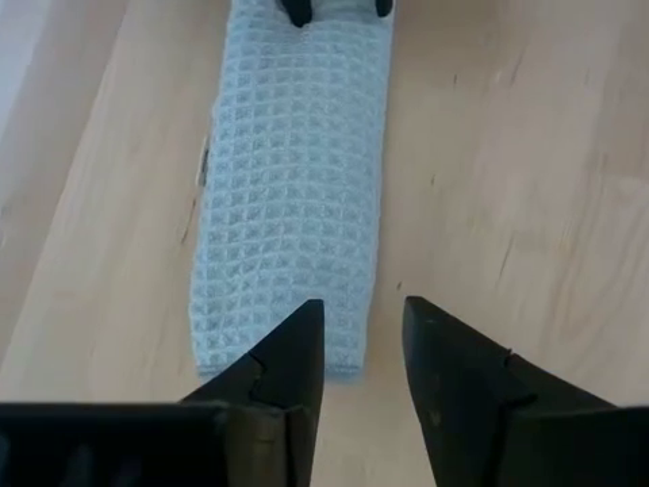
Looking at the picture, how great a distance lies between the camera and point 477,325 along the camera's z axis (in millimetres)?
181

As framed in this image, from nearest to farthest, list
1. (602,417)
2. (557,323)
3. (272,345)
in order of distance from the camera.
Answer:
(602,417)
(272,345)
(557,323)

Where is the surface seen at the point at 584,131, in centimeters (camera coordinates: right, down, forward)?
(11.0, -4.7, 18.5)

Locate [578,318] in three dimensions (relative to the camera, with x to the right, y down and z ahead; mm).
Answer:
(101, 30, 175)

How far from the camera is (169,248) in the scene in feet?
0.687

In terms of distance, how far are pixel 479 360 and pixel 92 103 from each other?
23.4 cm

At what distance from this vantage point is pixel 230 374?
0.222 feet

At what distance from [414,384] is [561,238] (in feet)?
0.396

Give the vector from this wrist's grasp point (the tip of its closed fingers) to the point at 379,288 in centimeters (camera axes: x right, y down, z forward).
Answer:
(1.5, 0.0, 8.0)

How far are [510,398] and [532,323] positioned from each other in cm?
13.0

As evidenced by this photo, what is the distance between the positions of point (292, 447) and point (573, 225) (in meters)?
0.160

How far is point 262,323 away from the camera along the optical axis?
169 mm

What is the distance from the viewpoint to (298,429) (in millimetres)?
72

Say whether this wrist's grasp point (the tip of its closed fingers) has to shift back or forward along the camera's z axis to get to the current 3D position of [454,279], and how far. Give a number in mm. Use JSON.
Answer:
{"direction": "forward", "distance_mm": 76}

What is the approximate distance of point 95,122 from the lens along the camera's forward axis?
8.92 inches

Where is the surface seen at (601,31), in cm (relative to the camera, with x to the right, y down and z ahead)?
(11.9, -9.1, 19.0)

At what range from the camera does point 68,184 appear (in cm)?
22.4

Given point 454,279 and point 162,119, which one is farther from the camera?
point 162,119

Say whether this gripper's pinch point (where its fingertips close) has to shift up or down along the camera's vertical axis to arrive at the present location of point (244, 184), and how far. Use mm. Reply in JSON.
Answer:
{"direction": "up", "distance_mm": 45}

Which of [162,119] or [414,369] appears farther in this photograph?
[162,119]

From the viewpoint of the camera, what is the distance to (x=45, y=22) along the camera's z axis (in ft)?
0.792

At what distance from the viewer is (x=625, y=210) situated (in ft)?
0.584

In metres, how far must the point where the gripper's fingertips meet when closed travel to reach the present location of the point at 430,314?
0.020

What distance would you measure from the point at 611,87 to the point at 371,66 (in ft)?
0.335

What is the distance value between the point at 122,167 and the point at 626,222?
0.757ft

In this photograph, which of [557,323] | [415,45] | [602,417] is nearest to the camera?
[602,417]

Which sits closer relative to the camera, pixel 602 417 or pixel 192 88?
pixel 602 417
